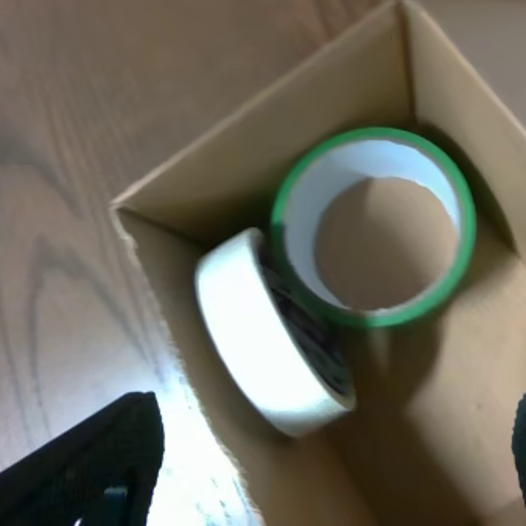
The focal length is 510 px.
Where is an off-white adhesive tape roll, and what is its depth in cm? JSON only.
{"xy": [276, 346], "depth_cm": 17.7}
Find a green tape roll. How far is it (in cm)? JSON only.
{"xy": [374, 151], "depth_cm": 24.0}
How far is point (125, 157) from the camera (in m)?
0.318
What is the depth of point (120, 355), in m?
0.290
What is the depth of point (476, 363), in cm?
24.8
